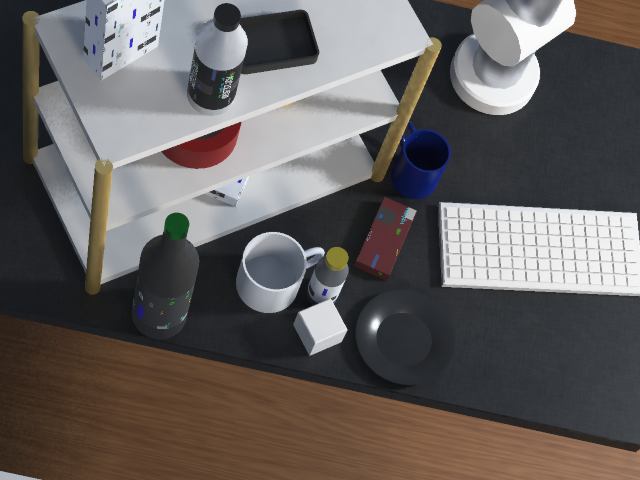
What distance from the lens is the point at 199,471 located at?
3138mm

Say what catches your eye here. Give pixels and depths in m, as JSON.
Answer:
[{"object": "mug", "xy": [420, 162], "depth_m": 2.453}, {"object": "block", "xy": [320, 327], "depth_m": 2.269}]

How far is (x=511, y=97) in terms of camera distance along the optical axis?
248.8 cm

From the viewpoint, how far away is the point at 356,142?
2.436 metres

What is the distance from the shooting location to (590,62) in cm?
257.9

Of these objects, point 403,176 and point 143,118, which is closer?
point 143,118

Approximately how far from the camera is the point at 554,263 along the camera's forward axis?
240.6 cm

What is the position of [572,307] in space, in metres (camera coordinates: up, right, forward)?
(-0.098, 0.366, 2.401)

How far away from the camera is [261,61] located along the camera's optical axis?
2.045 meters

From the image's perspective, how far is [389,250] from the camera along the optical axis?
7.765 feet

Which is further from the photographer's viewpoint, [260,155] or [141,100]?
[260,155]

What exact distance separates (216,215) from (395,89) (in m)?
0.358

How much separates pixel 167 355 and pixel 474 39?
1.028 m

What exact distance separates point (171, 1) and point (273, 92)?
0.175 meters

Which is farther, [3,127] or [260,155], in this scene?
[3,127]

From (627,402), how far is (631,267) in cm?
20.4

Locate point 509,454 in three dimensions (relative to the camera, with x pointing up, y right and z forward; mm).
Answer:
(-421, 372, 3253)

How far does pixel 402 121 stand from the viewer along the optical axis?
2263mm
